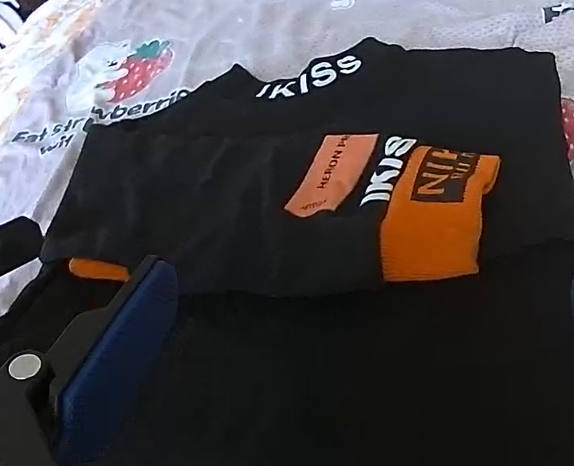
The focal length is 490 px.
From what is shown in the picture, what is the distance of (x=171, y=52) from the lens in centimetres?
53.9

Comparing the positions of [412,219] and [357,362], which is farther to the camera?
[412,219]

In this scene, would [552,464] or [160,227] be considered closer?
[552,464]

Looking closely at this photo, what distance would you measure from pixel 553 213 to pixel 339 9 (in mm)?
335

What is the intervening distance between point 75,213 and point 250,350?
206mm

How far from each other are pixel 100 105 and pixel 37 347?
30.7cm

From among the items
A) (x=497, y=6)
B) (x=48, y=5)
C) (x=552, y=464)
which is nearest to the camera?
(x=552, y=464)

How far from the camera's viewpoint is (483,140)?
10.91 inches

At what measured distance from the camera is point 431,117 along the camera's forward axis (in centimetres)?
30.8

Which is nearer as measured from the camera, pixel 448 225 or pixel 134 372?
pixel 134 372

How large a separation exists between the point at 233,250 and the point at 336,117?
0.13 meters

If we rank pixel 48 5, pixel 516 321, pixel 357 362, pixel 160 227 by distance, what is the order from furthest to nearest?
pixel 48 5, pixel 160 227, pixel 357 362, pixel 516 321

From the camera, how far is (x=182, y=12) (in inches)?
23.50

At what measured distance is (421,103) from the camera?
319 millimetres

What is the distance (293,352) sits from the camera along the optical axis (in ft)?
0.80

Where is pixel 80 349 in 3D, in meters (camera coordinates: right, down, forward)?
(-0.039, 0.023, 0.085)

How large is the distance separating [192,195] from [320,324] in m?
0.15

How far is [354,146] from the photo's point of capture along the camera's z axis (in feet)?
1.03

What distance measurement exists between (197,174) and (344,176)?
11.7 cm

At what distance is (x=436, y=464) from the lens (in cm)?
18.4

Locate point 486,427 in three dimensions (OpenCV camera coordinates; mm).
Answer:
(78, 86, 183)

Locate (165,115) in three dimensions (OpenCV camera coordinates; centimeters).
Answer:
(-11.3, -10.2, 42.9)

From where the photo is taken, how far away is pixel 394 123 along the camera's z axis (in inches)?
12.57
